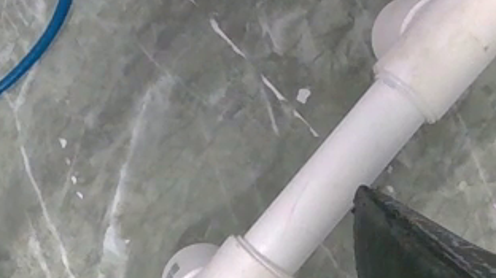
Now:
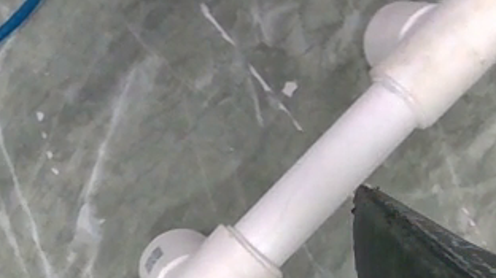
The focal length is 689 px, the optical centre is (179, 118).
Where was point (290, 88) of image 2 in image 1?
[303, 94]
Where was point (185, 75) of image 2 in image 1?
[199, 91]
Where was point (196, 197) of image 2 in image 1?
[217, 212]
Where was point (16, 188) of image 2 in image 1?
[45, 214]
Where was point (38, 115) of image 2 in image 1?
[62, 142]
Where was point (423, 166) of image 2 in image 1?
[447, 162]
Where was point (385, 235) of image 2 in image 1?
on the gripper
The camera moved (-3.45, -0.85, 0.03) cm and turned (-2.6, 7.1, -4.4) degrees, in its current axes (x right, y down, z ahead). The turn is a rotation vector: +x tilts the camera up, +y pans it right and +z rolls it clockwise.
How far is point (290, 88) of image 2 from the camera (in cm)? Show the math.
In image 1: (303, 94)
Lens distortion: small
Corrected for the turn = (303, 94) rotated by (2.6, -7.1, 4.4) degrees = (219, 69)
Parallax in x = 219 - 290 = -71 px
Pixels from centre = 219 - 179 = 40 px
Depth = (focal length * move right - pixels from centre * move ahead) / parallax = (689 * (-3.45) - 40 * 0.03) / (-71) = (-2377.05 - 1.2) / (-71) = -2378.25 / (-71) = 33.5 cm
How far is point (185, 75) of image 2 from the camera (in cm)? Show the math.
In image 1: (199, 91)
Lens distortion: small
Corrected for the turn = (199, 91) rotated by (2.6, -7.1, 4.4) degrees = (117, 58)
Parallax in x = 117 - 185 = -68 px
Pixels from centre = 117 - 179 = -62 px
Depth = (focal length * move right - pixels from centre * move ahead) / parallax = (689 * (-3.45) - (-62) * 0.03) / (-68) = (-2377.05 - (-1.86)) / (-68) = -2375.19 / (-68) = 34.9 cm
